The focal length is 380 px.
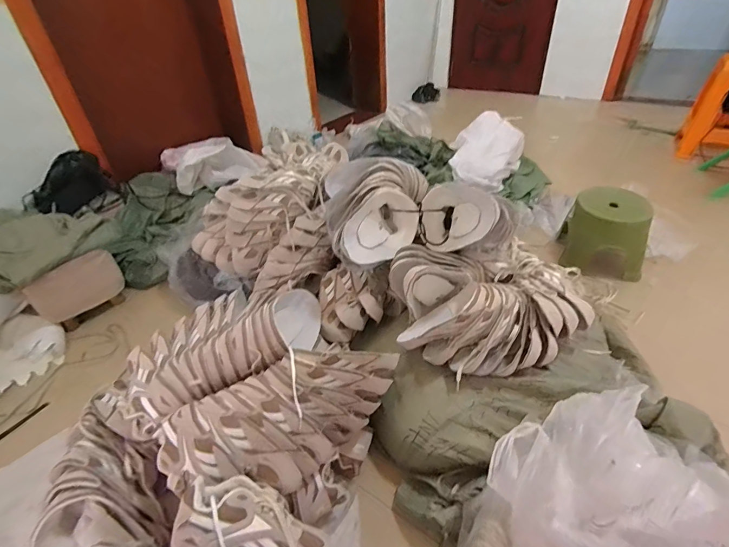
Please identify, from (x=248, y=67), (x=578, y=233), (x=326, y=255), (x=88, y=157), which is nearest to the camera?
(x=326, y=255)

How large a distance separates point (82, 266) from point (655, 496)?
1546 mm

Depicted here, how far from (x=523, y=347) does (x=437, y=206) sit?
45.1cm

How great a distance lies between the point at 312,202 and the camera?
1.267m

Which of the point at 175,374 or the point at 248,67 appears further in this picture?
the point at 248,67

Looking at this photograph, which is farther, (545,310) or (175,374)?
(545,310)

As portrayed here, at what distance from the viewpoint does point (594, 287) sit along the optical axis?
1.326 metres

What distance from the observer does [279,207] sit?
3.785ft

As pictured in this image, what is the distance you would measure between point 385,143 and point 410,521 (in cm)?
161.6

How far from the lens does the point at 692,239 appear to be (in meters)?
1.545

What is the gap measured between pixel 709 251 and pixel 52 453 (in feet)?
7.216

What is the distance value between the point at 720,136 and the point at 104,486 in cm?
304.0

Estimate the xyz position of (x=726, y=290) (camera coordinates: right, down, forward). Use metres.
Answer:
(1.236, 0.058, 1.303)

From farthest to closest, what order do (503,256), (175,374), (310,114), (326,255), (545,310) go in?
(310,114), (326,255), (503,256), (545,310), (175,374)

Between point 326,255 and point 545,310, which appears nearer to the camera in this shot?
point 545,310

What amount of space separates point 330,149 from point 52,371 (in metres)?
1.118

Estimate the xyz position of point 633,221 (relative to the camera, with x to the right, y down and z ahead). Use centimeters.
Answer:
(89.9, -17.5, 127.6)

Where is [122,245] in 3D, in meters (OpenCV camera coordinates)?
(-0.964, -0.111, 1.519)

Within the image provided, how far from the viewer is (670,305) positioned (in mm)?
1226

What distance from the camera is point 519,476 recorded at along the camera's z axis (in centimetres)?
61.4

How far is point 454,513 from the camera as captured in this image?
73.1 cm

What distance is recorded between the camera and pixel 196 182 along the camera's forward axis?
5.756 ft

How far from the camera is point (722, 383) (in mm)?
964
